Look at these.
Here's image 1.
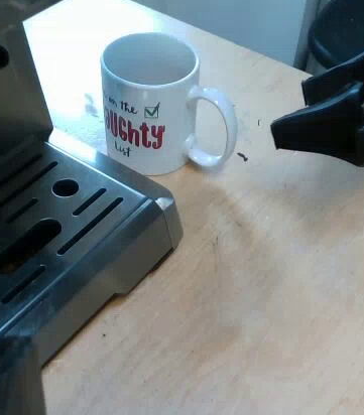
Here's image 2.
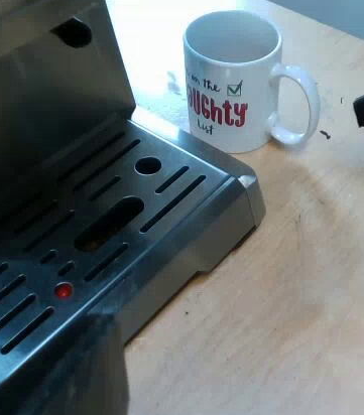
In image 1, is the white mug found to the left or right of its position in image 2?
left
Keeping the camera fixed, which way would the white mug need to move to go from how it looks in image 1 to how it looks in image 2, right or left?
right
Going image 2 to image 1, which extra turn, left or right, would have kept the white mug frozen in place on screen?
left
